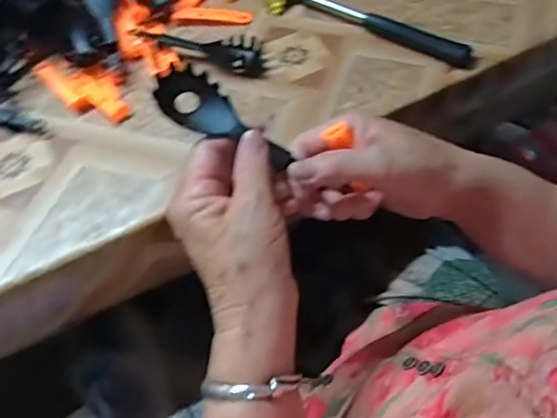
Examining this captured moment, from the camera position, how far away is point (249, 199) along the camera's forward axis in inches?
11.99

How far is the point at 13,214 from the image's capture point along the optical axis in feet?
1.40

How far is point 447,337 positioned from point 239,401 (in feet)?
0.53

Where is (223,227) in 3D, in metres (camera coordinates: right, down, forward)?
(-0.030, 0.010, 0.300)

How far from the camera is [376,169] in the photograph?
32.9 cm

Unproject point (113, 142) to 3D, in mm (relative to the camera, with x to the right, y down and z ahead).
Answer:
(-140, -57, 455)

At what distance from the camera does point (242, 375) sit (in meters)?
0.29

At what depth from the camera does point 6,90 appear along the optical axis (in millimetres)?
500

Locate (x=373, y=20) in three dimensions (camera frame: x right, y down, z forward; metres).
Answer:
(0.093, -0.184, 0.507)

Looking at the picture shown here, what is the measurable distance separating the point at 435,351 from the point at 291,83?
258 millimetres

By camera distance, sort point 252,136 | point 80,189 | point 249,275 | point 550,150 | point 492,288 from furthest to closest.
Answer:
point 550,150
point 492,288
point 80,189
point 252,136
point 249,275

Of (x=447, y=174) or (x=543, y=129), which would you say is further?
(x=543, y=129)

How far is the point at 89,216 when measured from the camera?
1.361ft

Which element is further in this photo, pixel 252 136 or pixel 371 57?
pixel 371 57

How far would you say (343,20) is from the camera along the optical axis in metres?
0.52

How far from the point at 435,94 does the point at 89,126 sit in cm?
30.4

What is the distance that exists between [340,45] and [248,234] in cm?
28.2

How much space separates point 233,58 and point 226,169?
196mm

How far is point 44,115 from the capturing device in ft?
1.56

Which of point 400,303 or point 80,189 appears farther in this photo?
point 400,303

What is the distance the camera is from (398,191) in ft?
1.12

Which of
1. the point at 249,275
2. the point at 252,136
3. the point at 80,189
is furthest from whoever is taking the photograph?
the point at 80,189

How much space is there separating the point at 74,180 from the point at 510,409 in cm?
35.0
